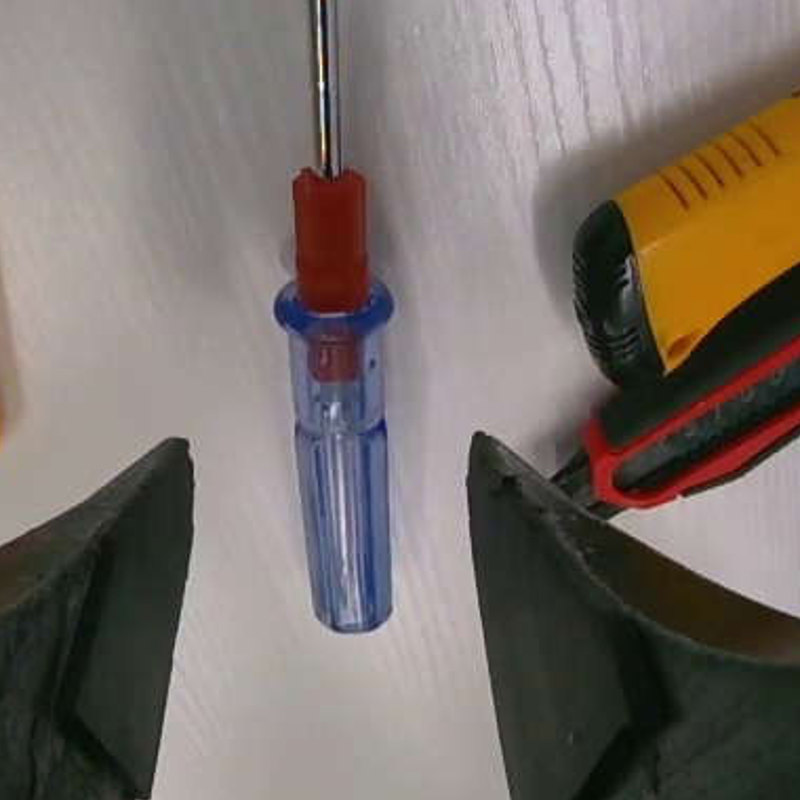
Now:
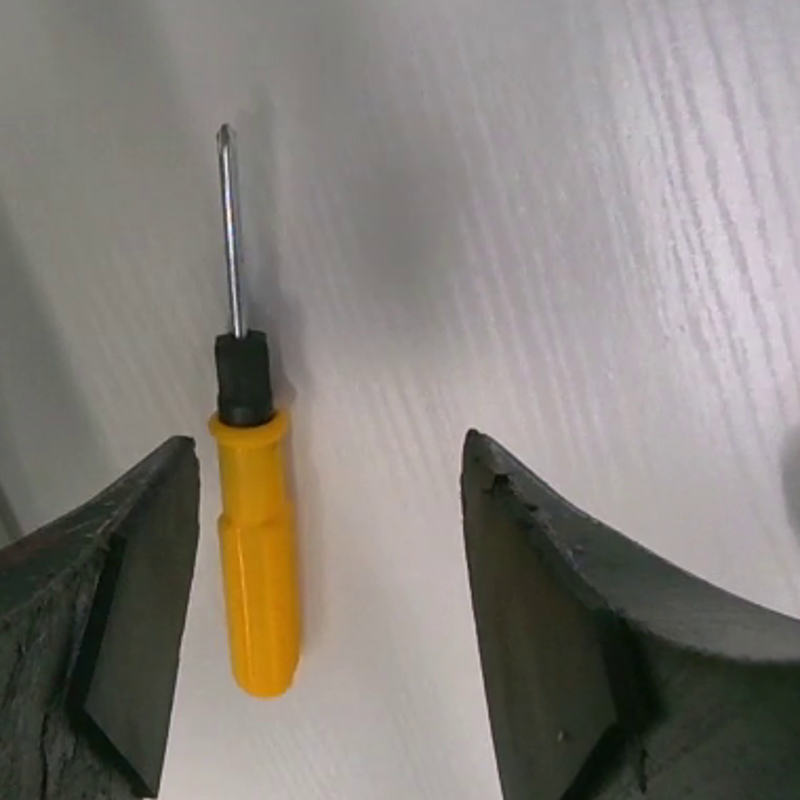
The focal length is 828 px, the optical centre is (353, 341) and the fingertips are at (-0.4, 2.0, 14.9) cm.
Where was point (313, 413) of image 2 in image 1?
out of view
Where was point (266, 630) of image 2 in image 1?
out of view
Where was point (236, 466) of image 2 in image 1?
out of view
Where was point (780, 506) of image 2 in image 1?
[529, 248]
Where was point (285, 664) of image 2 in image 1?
out of view
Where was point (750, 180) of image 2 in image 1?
out of view
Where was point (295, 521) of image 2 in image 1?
out of view
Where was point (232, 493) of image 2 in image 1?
out of view
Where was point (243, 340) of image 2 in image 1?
out of view
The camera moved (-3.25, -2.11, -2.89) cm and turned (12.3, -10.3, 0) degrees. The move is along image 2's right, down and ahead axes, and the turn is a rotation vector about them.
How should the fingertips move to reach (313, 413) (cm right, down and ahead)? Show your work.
Match in image 1: out of view, so can't triangulate
Depth: about 19.8 cm
Right of the camera = (x - centre x) * depth / focal length = (313 - 353) * 19.8 / 828 = -1.0 cm
Down from the camera = (y - centre y) * depth / focal length = (413 - 341) * 19.8 / 828 = 1.7 cm
Offset = (right, down, depth) - fingertips = (-1.0, 1.7, 19.8) - (-0.4, 2.0, 14.9) = (-0.6, -0.3, 4.9) cm
Between the fingers? no
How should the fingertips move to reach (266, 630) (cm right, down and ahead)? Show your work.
Match in image 1: out of view, so can't triangulate
Depth: about 20.3 cm
Right of the camera = (x - centre x) * depth / focal length = (266 - 353) * 20.3 / 828 = -2.1 cm
Down from the camera = (y - centre y) * depth / focal length = (630 - 341) * 20.3 / 828 = 7.1 cm
Offset = (right, down, depth) - fingertips = (-2.1, 7.1, 20.3) - (-0.4, 2.0, 14.9) = (-1.7, 5.1, 5.4) cm
Between the fingers? no
